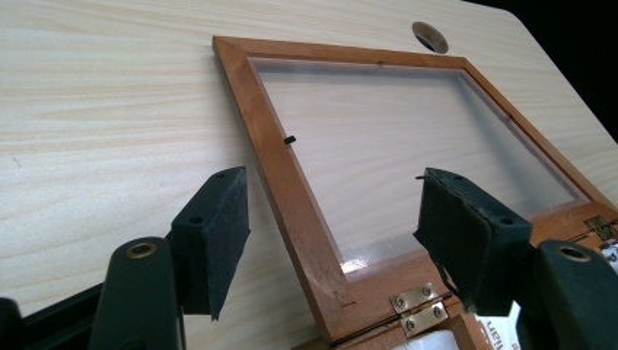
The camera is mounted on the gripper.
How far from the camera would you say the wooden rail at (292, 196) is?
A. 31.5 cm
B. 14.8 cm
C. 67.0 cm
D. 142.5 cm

B. 14.8 cm

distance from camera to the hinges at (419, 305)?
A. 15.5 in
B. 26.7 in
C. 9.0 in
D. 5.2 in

D. 5.2 in

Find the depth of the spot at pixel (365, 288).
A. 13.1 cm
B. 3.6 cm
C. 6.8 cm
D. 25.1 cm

A. 13.1 cm

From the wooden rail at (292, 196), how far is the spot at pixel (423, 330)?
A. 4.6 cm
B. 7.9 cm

B. 7.9 cm

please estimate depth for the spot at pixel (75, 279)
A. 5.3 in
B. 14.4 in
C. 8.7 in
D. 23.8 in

A. 5.3 in

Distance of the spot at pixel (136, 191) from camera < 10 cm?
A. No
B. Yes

A. No

